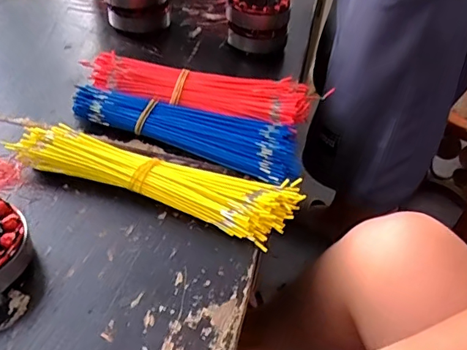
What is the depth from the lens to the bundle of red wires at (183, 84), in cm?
56.7
